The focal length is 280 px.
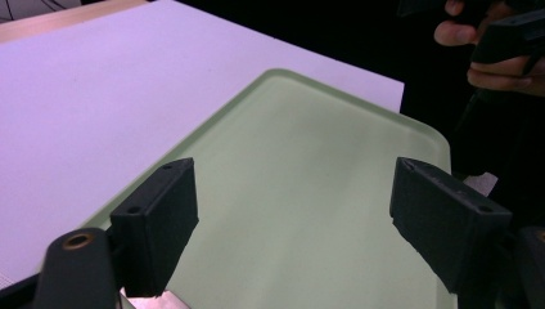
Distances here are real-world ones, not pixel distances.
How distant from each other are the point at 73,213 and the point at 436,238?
0.251m

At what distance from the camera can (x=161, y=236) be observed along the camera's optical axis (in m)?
0.072

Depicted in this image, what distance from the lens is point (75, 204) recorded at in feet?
0.745

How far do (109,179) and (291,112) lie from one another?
0.225 meters

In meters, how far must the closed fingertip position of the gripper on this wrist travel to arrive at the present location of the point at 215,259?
0.137

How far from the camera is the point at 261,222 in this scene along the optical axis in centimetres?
24.9

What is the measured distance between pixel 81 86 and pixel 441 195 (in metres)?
0.386

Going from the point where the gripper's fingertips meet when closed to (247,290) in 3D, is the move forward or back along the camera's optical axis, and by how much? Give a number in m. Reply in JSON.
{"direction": "forward", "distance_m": 0.091}

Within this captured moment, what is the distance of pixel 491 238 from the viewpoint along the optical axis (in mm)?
65

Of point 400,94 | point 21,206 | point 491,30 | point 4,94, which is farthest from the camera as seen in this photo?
point 400,94

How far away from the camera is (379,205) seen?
0.933ft

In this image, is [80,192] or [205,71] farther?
[205,71]

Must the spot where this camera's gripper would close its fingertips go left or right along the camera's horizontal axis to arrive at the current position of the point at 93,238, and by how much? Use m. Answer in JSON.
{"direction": "left", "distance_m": 0.049}

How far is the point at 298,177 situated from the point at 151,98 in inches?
8.09

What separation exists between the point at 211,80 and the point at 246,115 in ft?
0.287

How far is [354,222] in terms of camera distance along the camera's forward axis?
0.870 feet

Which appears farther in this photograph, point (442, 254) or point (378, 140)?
point (378, 140)

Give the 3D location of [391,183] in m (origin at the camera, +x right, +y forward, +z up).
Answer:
(0.132, 0.309, -0.032)

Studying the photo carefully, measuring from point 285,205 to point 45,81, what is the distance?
315 millimetres

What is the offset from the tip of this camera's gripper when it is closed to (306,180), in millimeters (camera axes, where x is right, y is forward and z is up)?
(26, 180, -20)

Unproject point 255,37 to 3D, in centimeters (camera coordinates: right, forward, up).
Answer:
(-3.4, 53.2, 22.3)

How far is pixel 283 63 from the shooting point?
47.5cm

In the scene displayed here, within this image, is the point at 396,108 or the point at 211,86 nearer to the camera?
the point at 211,86

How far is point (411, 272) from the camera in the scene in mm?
235

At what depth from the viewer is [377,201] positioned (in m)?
0.288

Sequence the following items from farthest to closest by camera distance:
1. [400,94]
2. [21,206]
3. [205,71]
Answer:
[400,94] > [205,71] > [21,206]

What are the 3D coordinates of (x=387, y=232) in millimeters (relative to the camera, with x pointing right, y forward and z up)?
(108, 261, -73)
